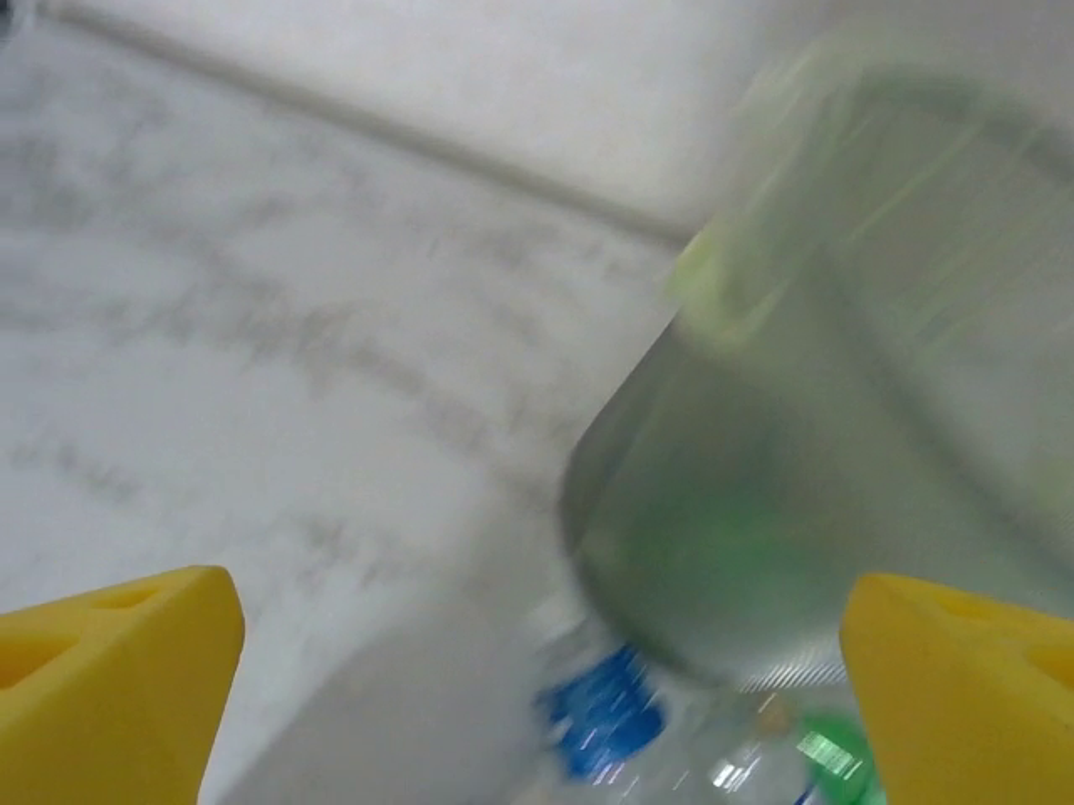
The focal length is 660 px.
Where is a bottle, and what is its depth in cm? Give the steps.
Pixel: (616, 753)
Opposite edges: (538, 711), (659, 695)
Span in pixels = sqrt((659 - 538)^2 + (711 - 695)^2) = 122 px
Real span: about 6.6 cm
Depth = focal length * real span / span in pixels = 660 * 6.6 / 122 = 35.7 cm
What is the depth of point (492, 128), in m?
0.572
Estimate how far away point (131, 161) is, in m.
0.461
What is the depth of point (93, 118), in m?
0.467
